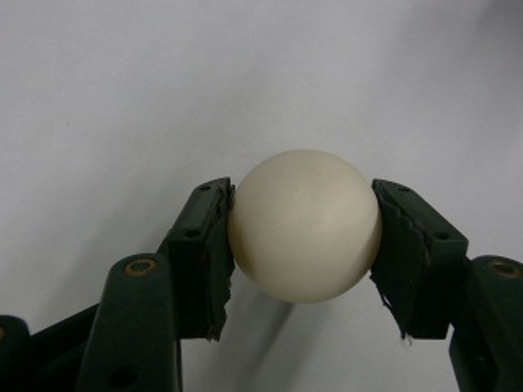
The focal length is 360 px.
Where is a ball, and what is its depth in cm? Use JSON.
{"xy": [304, 216], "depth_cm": 7.1}
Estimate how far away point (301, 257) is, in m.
0.070
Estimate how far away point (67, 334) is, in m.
0.064
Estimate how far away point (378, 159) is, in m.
0.157
